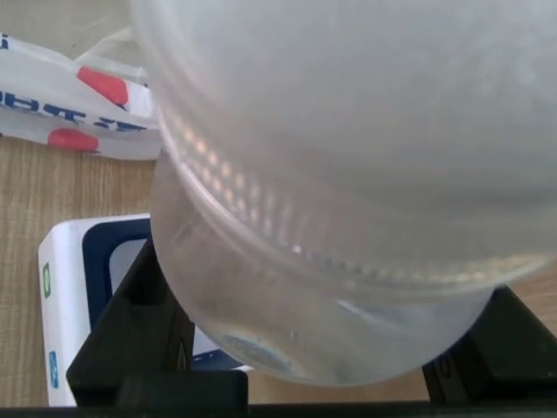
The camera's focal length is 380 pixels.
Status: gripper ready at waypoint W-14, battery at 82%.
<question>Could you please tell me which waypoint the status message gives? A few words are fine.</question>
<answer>Waypoint W-14</answer>
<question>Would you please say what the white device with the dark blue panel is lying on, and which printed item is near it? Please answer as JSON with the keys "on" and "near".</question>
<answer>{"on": "wood-look surface", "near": "white plastic packaging with red and blue print"}</answer>
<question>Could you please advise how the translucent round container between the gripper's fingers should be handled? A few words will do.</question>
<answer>Grip gently and keep it steady.</answer>
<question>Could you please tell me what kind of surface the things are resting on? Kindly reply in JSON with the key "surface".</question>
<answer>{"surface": "light brown wood-grain surface"}</answer>
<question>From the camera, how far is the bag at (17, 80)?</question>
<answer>Approx. 18 cm</answer>
